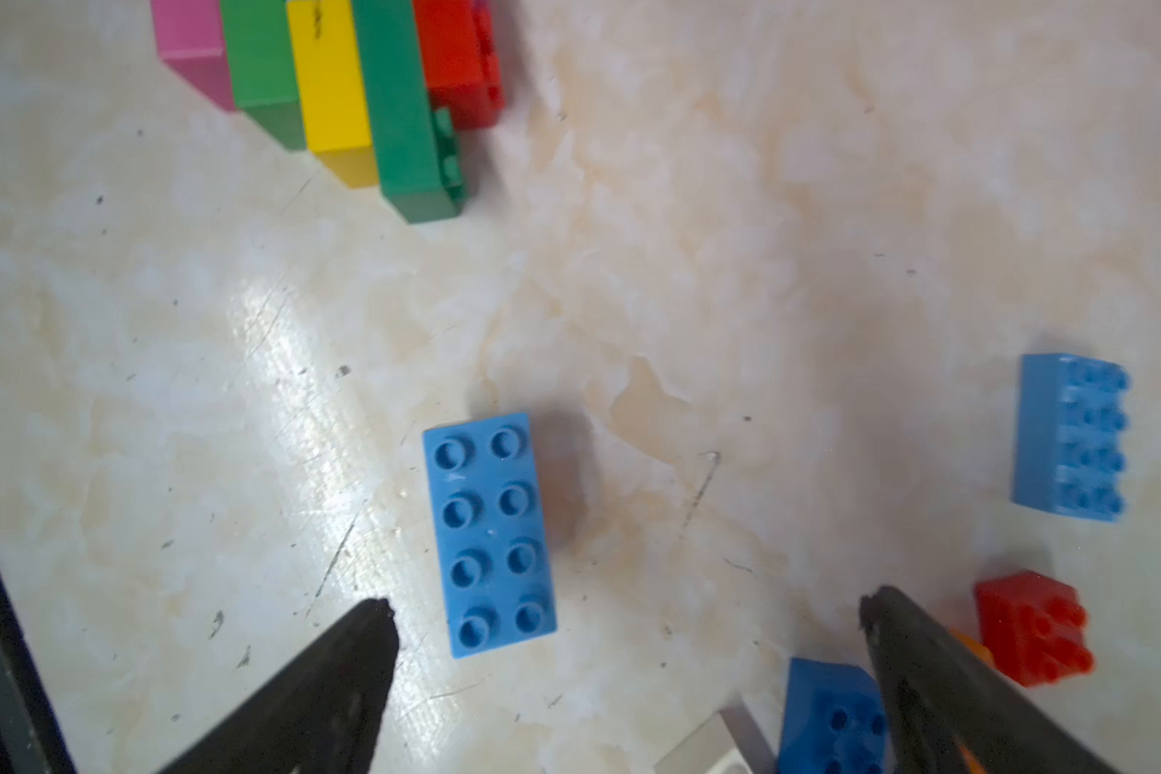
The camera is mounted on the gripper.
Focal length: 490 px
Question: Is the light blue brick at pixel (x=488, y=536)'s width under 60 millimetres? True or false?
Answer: true

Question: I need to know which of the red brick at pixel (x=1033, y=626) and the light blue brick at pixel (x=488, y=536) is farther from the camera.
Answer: The red brick, by depth.

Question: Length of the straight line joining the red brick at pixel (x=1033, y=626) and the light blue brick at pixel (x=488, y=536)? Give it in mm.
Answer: It comes to 215 millimetres.

